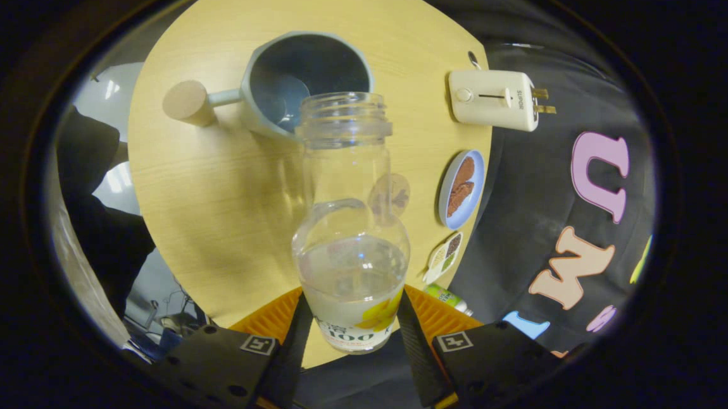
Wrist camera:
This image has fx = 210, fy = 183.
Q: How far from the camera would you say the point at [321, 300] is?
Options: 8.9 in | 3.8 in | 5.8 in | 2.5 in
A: 3.8 in
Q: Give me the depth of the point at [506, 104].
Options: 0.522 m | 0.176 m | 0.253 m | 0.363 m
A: 0.253 m
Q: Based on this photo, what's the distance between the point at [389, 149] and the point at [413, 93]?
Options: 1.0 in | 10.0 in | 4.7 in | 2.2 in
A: 4.7 in
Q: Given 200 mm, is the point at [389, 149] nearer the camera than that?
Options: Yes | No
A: No
